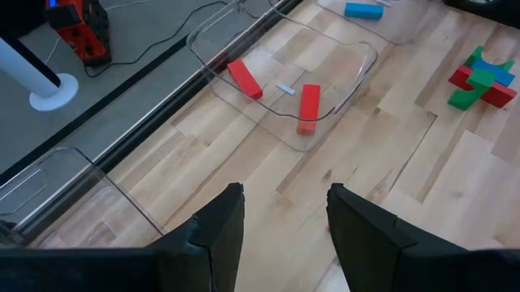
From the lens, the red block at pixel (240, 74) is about 474 mm away.
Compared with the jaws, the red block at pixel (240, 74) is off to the left.
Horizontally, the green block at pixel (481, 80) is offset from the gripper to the right.
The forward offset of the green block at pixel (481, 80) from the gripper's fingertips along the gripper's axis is 302 mm.
